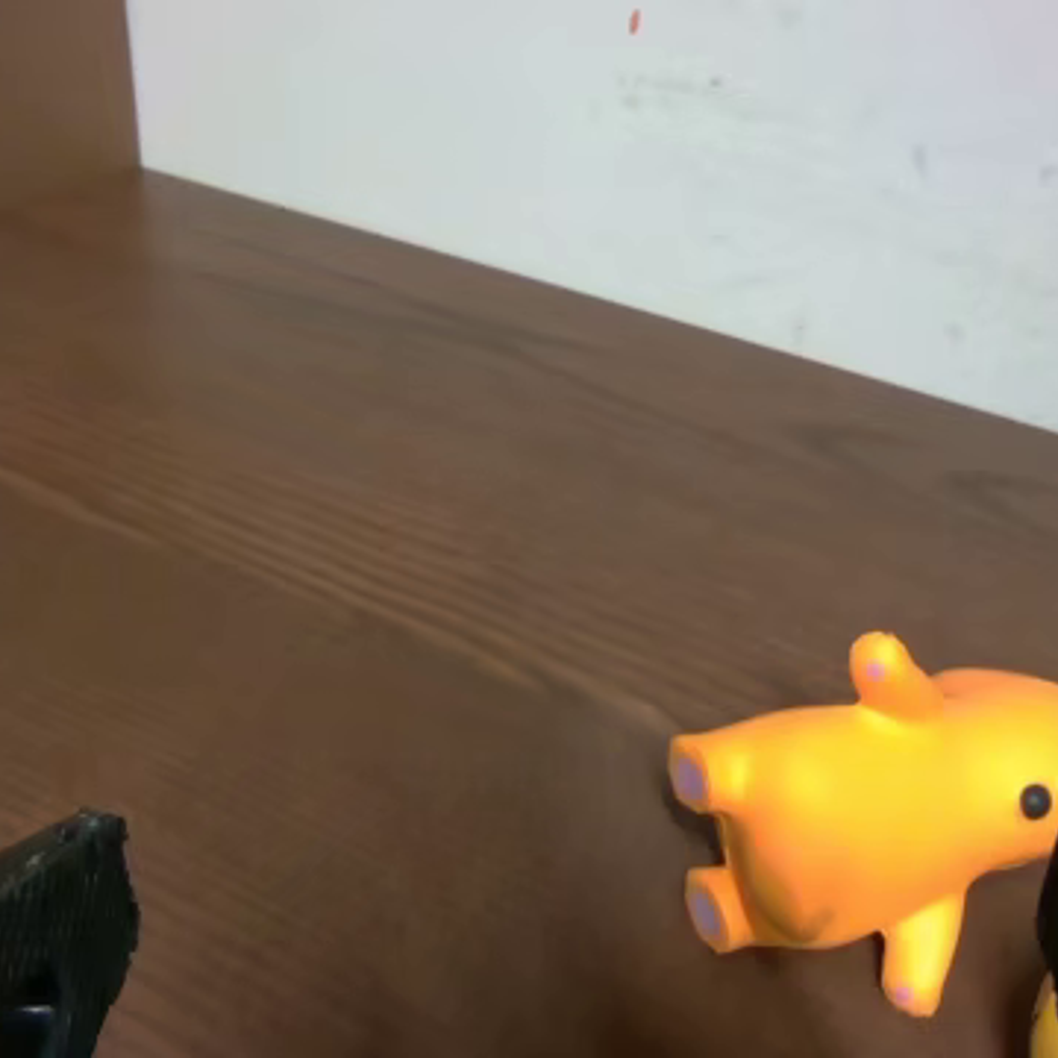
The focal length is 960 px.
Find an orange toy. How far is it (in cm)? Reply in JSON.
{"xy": [891, 794], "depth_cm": 24.5}
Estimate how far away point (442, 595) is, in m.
0.375
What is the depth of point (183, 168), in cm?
69.2
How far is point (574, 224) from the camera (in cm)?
61.8
